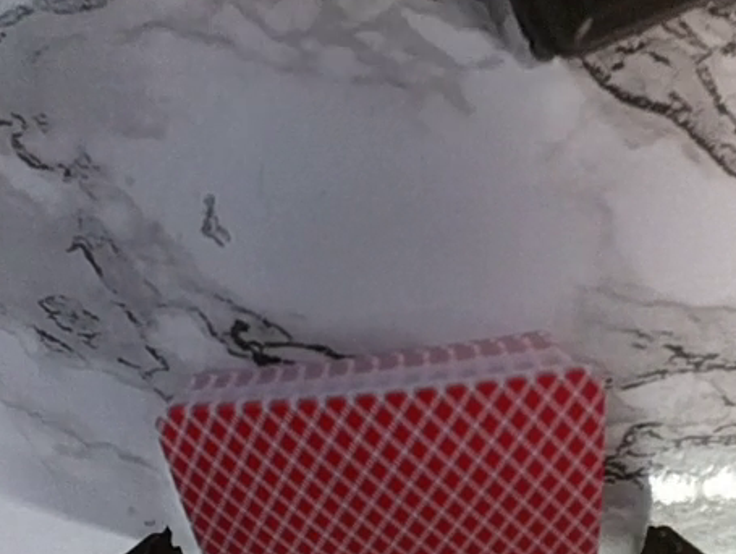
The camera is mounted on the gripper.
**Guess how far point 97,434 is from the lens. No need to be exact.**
About 4 inches.

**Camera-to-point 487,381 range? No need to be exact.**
About 3 inches.

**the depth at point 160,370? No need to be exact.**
About 4 inches.

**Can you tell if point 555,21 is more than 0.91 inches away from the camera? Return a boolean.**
True

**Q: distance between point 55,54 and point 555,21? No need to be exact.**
About 3 inches.

